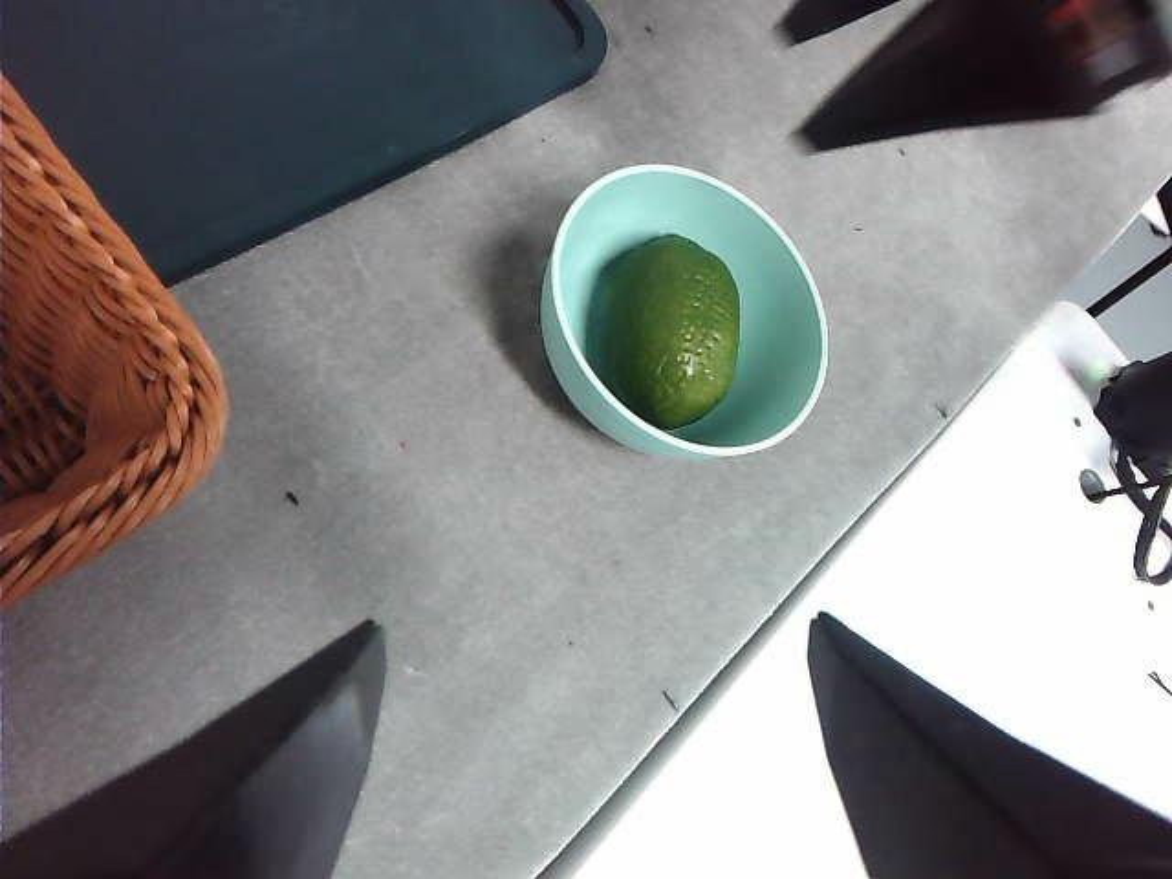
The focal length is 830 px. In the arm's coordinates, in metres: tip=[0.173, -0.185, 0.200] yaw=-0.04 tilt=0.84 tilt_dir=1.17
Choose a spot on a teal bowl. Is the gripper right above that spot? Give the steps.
Teal bowl: at (641, 202)
Going straight down, the gripper lands at: (406, 734)
Offset right in the image ≈ 0.069 m
Offset up in the image ≈ 0.205 m
Image right, in the arm's axes = (cos(yaw), sin(yaw)) = (cos(-0.04), sin(-0.04)) = (0.999, -0.040)
Image up, in the arm's axes = (-sin(yaw), cos(yaw)) = (0.040, 0.999)
Move = offset right × image right + offset up × image up = 0.069 × (0.999, -0.040) + 0.205 × (0.040, 0.999) = (0.077, 0.202) m
Goal = tip + move = (0.173, -0.185) + (0.077, 0.202) = (0.250, 0.017) m
Length of the move = √(0.077² + 0.202²) = 0.216 m
Lined up (within 0.02 m)? 0.216 ≥ 0.02, so no
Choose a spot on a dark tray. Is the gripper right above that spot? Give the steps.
Dark tray: at (222, 119)
Going straight down, the gripper lands at: (406, 734)
Offset right in the image ≈ -0.091 m
Offset up in the image ≈ 0.212 m
Image right, in the arm's axes = (cos(yaw), sin(yaw)) = (cos(-0.04), sin(-0.04)) = (0.999, -0.040)
Image up, in the arm's axes = (-sin(yaw), cos(yaw)) = (0.040, 0.999)
Move = offset right × image right + offset up × image up = -0.091 × (0.999, -0.040) + 0.212 × (0.040, 0.999) = (-0.082, 0.215) m
Goal = tip + move = (0.173, -0.185) + (-0.082, 0.215) = (0.091, 0.030) m
Length of the move = √((-0.082)² + 0.215²) = 0.230 m
Lined up (within 0.02 m)? 0.230 ≥ 0.02, so no
